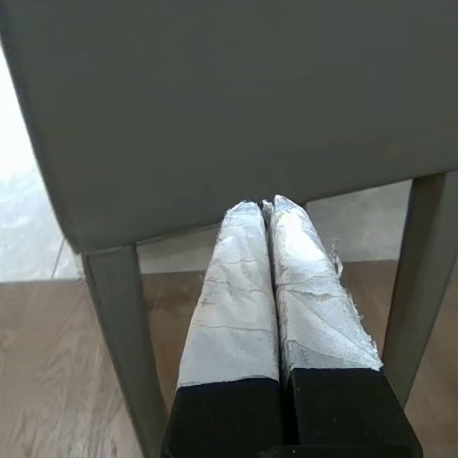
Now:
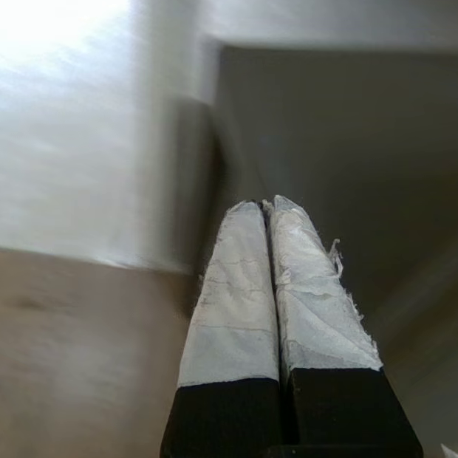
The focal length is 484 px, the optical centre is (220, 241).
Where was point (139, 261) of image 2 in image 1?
[78, 280]
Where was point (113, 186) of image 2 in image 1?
[49, 220]
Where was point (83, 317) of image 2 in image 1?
[24, 328]
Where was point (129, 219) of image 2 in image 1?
[64, 243]
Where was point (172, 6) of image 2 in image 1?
hidden
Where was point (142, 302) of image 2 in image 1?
[79, 307]
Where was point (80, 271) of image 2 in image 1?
[20, 292]
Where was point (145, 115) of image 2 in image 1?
hidden
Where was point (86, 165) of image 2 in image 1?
[24, 207]
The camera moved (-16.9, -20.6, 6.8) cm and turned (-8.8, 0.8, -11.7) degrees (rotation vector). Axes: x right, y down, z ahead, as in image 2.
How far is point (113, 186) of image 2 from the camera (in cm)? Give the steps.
Same point in image 1: (49, 220)
Lens distortion: small
Corrected for the turn = (49, 220) rotated by (8.8, -0.8, 11.7) degrees = (53, 108)
Parallax in y = 108 - 186 = -78 px
Pixels from centre = 108 - 241 = -133 px
Depth = (focal length * move down - pixels from centre * move ahead) / parallax = (484 * (-20.6) - (-133) * 6.8) / (-78) = (-9970.4 - (-904.4)) / (-78) = -9066 / (-78) = 116.2 cm
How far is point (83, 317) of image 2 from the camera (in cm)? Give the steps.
Same point in image 1: (24, 328)
Lens distortion: small
Corrected for the turn = (24, 328) rotated by (8.8, -0.8, 11.7) degrees = (12, 212)
Parallax in y = 212 - 317 = -105 px
Pixels from centre = 212 - 241 = -29 px
Depth = (focal length * move down - pixels from centre * move ahead) / parallax = (484 * (-20.6) - (-29) * 6.8) / (-105) = (-9970.4 - (-197.2)) / (-105) = -9773.2 / (-105) = 93.1 cm
